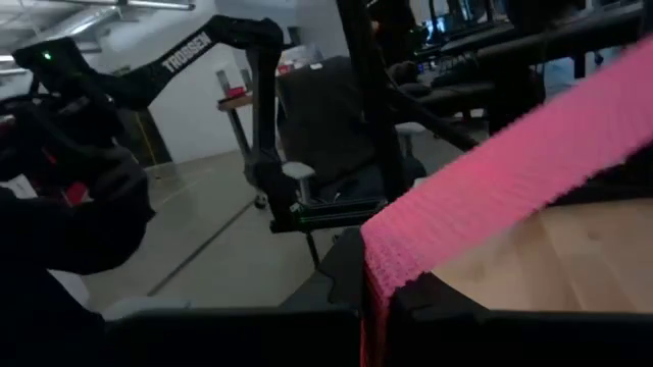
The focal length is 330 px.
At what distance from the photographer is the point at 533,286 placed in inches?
14.77

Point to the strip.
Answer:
(531, 133)

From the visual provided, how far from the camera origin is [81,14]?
4685 millimetres

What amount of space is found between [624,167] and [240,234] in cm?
244.6

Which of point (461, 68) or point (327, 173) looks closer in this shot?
point (461, 68)

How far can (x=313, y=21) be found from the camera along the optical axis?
5.338 m

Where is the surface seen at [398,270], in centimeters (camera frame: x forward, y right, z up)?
(7.4, 1.6, -1.9)

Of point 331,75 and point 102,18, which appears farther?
point 102,18

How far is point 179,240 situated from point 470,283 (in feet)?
9.526

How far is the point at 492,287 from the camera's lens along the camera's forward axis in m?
0.391

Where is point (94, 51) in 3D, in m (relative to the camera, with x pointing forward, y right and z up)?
(5.020, -3.608, 2.056)

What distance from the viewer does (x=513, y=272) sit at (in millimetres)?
403

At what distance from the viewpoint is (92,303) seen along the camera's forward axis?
227.9cm

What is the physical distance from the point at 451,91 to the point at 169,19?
17.026 ft

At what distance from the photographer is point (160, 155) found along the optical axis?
17.807 feet

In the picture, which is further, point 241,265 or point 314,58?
point 314,58

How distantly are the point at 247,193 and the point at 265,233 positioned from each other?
119.0cm

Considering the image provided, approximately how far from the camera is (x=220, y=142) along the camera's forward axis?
5.351 meters
